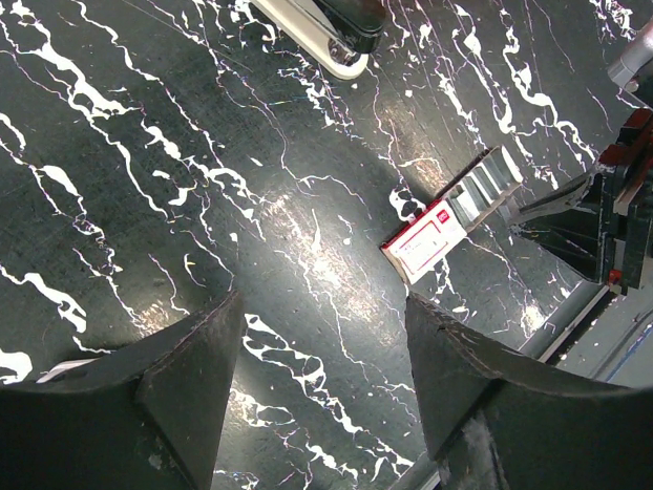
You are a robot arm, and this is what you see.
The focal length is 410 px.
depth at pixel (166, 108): 29.3 centimeters
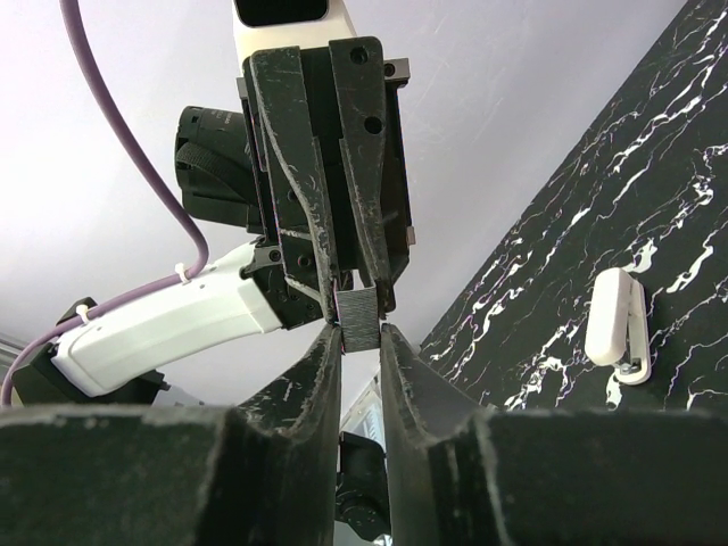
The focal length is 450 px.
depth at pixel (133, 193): 63.9 centimeters
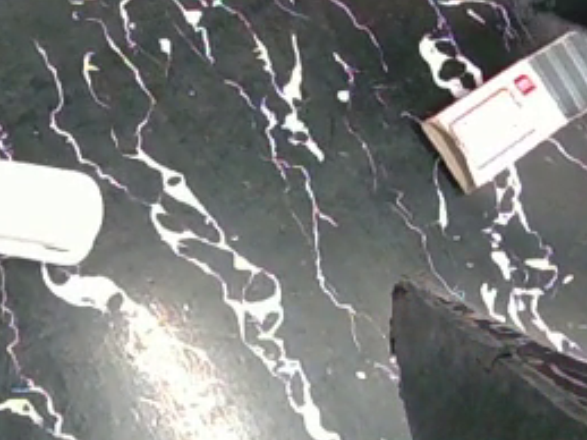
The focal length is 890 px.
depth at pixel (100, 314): 37.5 centimeters
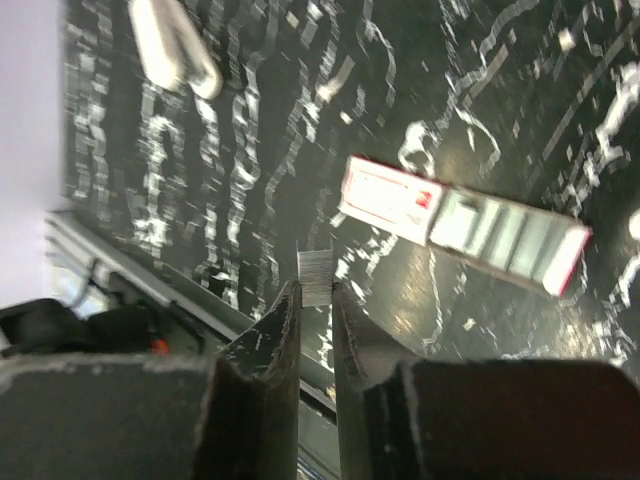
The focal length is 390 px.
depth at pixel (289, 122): 31.2 centimeters
